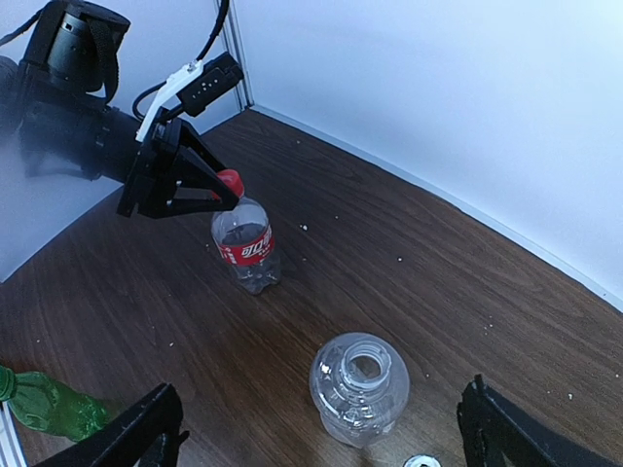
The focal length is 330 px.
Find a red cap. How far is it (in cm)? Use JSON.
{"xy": [230, 177], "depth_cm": 29.3}
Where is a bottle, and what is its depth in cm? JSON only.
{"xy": [360, 384], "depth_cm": 17.3}
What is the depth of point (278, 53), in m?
0.581
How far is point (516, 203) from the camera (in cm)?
41.2
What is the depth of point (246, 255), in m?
0.342
